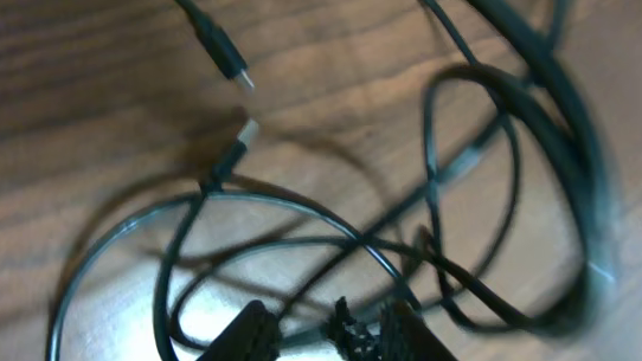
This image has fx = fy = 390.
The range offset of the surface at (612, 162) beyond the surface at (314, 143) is 4.4 inches.
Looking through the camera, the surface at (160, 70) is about 6.1 inches away.
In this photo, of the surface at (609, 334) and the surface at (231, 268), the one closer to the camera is the surface at (231, 268).
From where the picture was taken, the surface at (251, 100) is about 6.8 inches away.
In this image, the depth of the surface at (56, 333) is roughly 5.7 inches.
